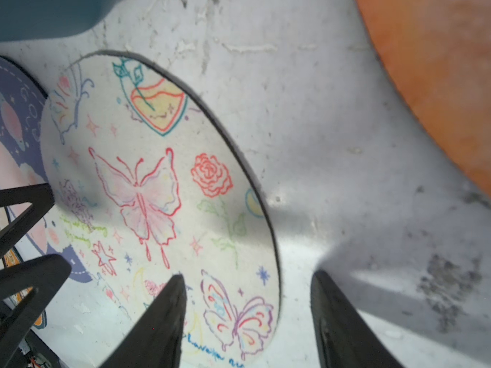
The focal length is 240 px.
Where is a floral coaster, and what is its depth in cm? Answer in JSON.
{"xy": [158, 203], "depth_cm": 13.1}
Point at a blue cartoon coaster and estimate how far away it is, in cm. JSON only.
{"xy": [8, 99], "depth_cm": 17.6}
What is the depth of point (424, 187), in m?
0.071
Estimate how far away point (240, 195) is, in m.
0.103
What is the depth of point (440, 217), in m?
0.071
